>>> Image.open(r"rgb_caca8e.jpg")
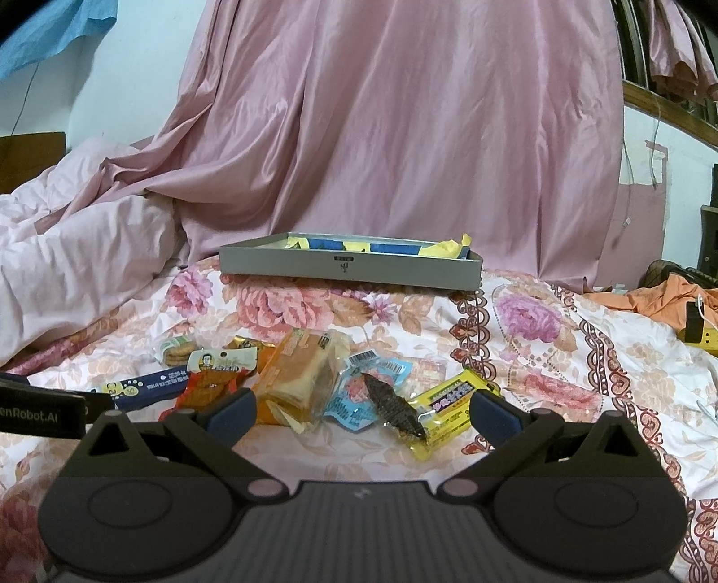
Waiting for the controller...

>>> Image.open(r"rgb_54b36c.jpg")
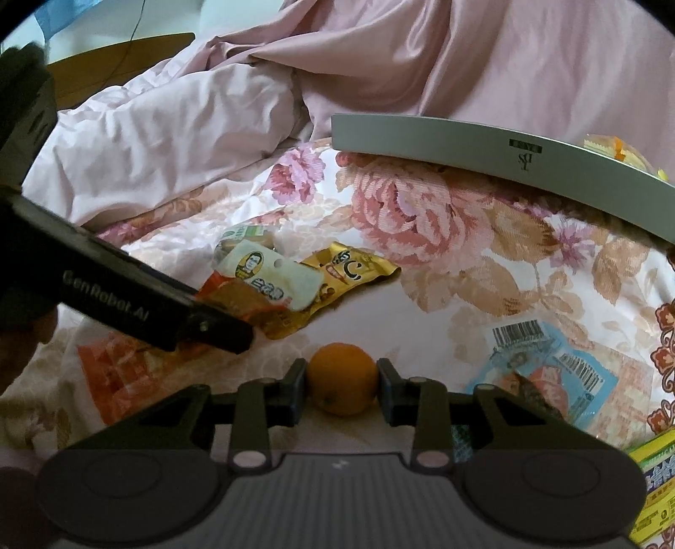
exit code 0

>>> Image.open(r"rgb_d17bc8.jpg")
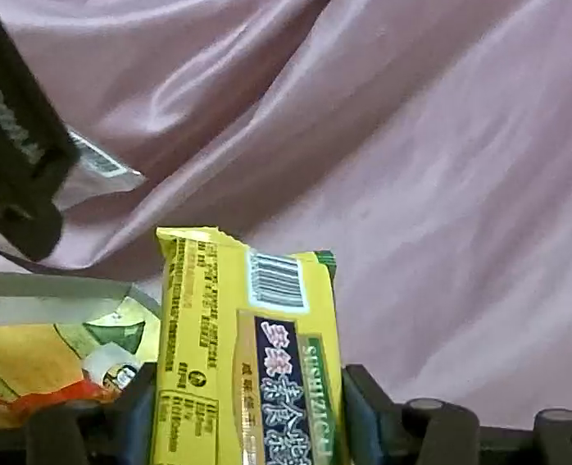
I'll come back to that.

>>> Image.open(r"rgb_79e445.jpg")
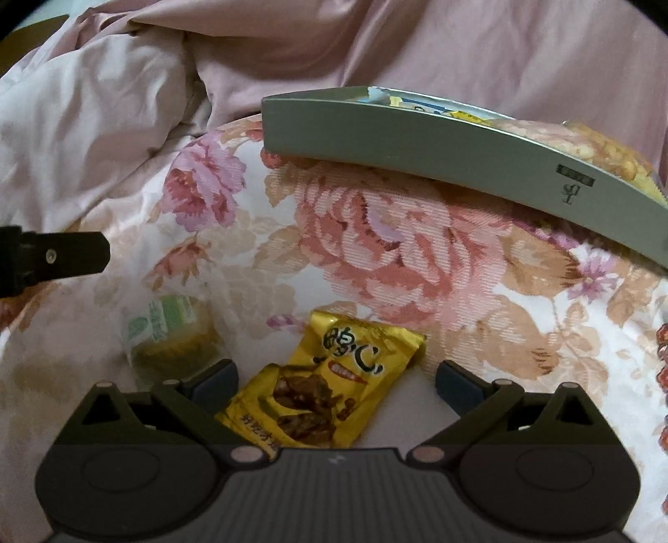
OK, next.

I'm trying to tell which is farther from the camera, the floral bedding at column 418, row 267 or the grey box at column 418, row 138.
the floral bedding
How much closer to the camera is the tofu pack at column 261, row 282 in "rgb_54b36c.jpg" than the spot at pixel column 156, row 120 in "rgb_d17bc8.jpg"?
20.0 cm
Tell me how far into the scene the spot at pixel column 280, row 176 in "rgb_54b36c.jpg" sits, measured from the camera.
35.2 cm
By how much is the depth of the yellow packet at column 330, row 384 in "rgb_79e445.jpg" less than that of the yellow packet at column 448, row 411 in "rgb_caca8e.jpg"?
13.4 cm
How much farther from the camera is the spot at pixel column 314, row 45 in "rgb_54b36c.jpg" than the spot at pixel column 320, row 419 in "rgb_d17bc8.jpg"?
20.8 cm
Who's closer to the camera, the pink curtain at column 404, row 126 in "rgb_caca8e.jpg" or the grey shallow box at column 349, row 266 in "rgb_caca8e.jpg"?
the grey shallow box
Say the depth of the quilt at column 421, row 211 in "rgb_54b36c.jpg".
25.8 cm
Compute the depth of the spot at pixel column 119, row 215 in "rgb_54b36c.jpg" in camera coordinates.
29.1 cm
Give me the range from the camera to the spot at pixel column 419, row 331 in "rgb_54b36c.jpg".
18.0 cm
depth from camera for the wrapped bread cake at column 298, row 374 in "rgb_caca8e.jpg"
27.5 cm
